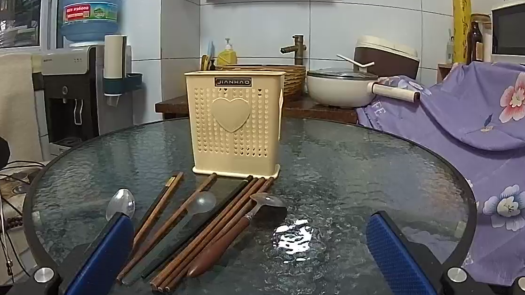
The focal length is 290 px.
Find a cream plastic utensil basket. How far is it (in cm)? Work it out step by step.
Position in the image: (234, 108)
Endpoints: (190, 123), (280, 123)
Size in pixels = 280 - 190 = 90 px
True size ≈ 13.4 cm
Depth = focal length · true size / size in pixels = 290 · 13.4 / 90 = 43.2 cm
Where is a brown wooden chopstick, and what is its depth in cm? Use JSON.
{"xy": [184, 257], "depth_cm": 24.2}
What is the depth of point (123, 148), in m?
0.576
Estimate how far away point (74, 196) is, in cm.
35.7
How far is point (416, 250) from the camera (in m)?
0.080
